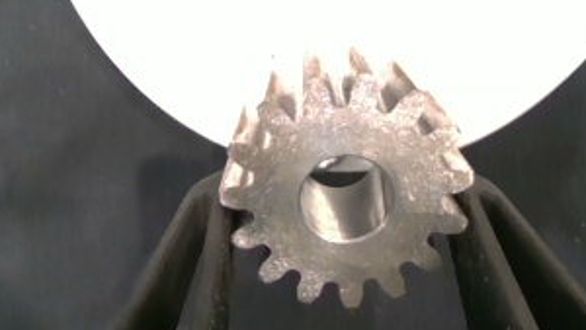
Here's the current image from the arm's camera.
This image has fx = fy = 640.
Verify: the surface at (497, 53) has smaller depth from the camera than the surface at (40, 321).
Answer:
Yes
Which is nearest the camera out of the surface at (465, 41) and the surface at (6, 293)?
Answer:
The surface at (465, 41)
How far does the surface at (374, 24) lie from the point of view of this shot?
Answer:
Approx. 14.8 centimetres
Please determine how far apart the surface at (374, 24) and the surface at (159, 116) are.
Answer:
Approx. 6.0 centimetres
